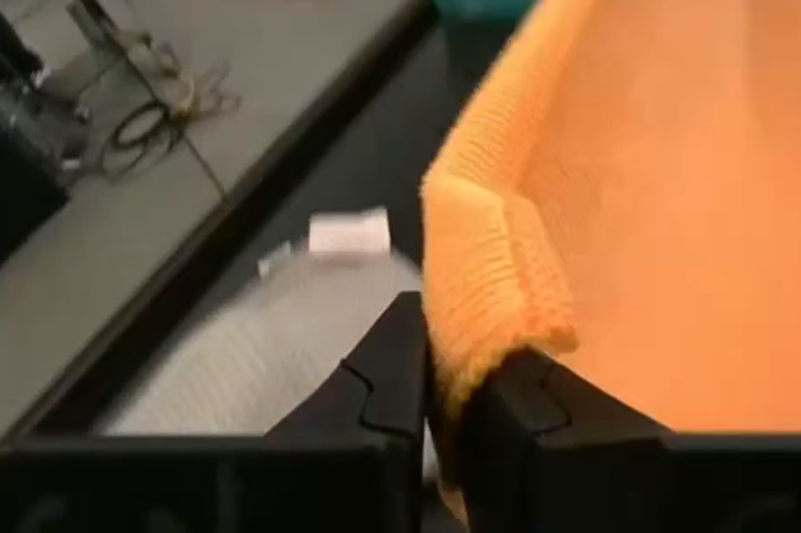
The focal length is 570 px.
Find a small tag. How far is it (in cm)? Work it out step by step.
Pixel: (345, 234)
Endpoints: (310, 231), (388, 231)
Span in pixels = 388 - 310 = 78 px
Actual span ≈ 5.0 cm
Distance = focal length * actual span / span in pixels = 570 * 5.0 / 78 = 36.5 cm
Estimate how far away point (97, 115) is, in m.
2.714
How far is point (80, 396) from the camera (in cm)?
34.4
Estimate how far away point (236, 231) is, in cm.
40.8
